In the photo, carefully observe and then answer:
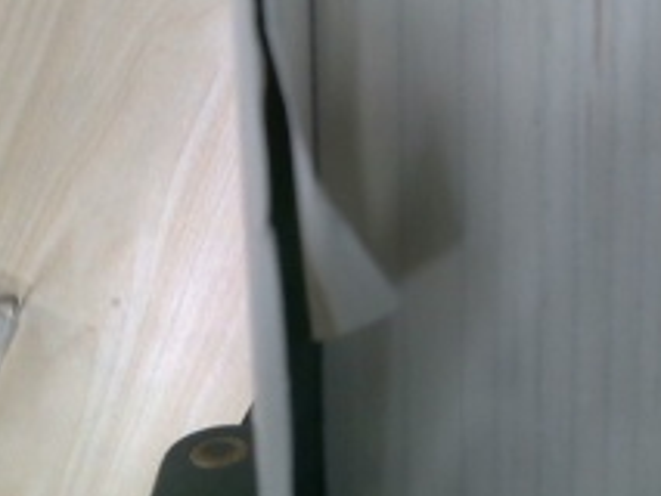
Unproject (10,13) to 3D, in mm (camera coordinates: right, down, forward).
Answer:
(-115, -85, 272)

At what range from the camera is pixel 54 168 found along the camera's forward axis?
276mm

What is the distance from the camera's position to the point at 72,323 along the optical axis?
281 millimetres

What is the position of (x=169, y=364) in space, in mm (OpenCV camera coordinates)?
(-63, 47, 277)

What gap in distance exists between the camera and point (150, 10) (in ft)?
0.871

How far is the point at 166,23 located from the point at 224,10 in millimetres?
22

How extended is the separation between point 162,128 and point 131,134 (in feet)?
0.039

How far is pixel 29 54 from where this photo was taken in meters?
0.273

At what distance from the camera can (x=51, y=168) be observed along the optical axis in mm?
276

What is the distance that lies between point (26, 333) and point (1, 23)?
0.116m

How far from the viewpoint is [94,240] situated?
0.906 feet

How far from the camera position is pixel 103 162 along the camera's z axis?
27.3 centimetres

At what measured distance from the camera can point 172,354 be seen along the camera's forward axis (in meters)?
0.277

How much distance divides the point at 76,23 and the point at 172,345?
12.5 cm

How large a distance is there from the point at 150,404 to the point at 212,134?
0.360 feet

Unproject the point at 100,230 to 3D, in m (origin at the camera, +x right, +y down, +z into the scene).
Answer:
(-0.086, -0.006, 0.275)

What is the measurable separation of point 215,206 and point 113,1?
0.082 meters

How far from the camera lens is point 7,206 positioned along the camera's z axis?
0.279 meters
